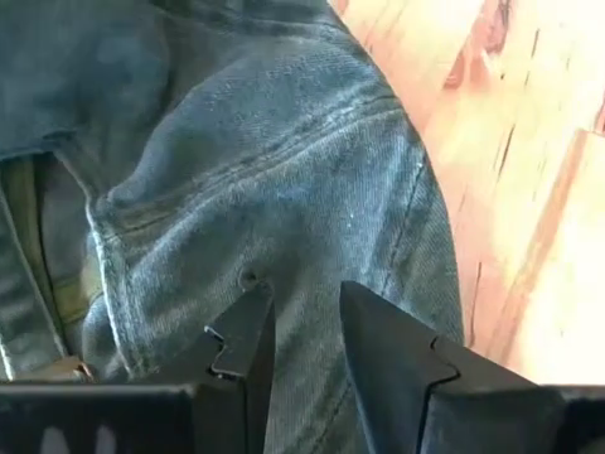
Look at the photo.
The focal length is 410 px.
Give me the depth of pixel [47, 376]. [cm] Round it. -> Approximately 10 cm.
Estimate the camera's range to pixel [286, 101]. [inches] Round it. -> 5 in or so.
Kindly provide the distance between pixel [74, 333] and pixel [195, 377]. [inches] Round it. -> I'd say 3 in.
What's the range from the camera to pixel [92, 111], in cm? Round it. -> Maybe 13 cm.
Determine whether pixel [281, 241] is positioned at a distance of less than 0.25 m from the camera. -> yes
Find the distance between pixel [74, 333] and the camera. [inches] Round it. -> Estimated at 4 in.
